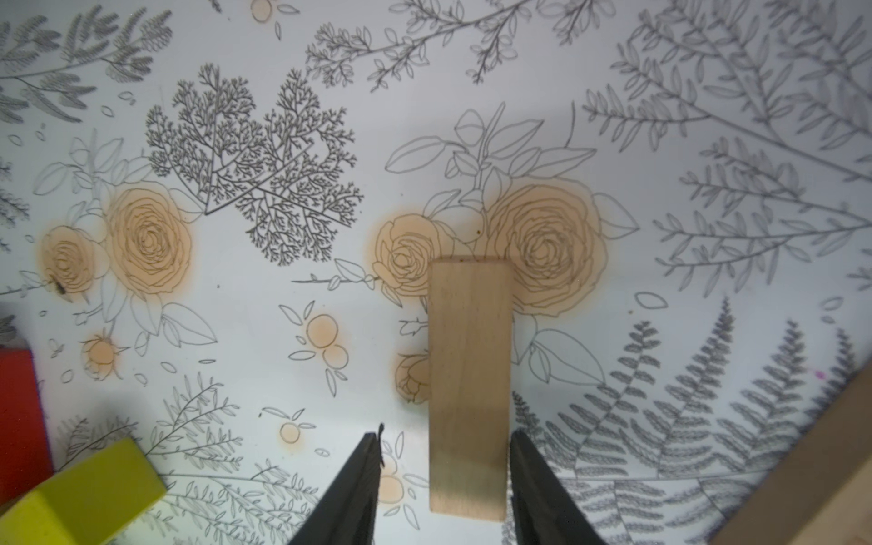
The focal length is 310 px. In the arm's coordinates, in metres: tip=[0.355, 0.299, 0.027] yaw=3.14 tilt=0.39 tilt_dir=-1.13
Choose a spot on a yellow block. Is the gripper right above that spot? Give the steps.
Yellow block: at (89, 487)
Going straight down, the gripper lands at: (442, 448)
Gap right in the image ~ -0.137 m
Gap up in the image ~ -0.028 m
Image right, in the arm's axes = (cos(yaw), sin(yaw)) = (cos(3.14), sin(3.14)) = (-1.000, 0.002)
Image up, in the arm's axes = (-sin(yaw), cos(yaw)) = (-0.002, -1.000)
Move = gap right * image right + gap up * image up = -0.137 * (-1.000, 0.002) + (-0.028) * (-0.002, -1.000) = (0.137, 0.028) m
Goal = tip + move = (0.355, 0.299) + (0.137, 0.028) = (0.492, 0.327) m
Distance to move = sqrt(0.137**2 + 0.028**2) = 0.140 m
Lined up (within 0.02 m)? 0.140 >= 0.02, so no
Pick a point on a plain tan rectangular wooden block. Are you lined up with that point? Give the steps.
Plain tan rectangular wooden block: at (468, 369)
Going straight down, the gripper lands at: (442, 448)
Gap right in the image ~ 0.008 m
Gap up in the image ~ 0.025 m
Image right, in the arm's axes = (cos(yaw), sin(yaw)) = (cos(3.14), sin(3.14)) = (-1.000, 0.002)
Image up, in the arm's axes = (-sin(yaw), cos(yaw)) = (-0.002, -1.000)
Move = gap right * image right + gap up * image up = 0.008 * (-1.000, 0.002) + 0.025 * (-0.002, -1.000) = (-0.008, -0.025) m
Goal = tip + move = (0.355, 0.299) + (-0.008, -0.025) = (0.347, 0.274) m
Distance to move = sqrt((-0.008)**2 + (-0.025)**2) = 0.026 m
Lined up (within 0.02 m)? 0.026 >= 0.02, so no
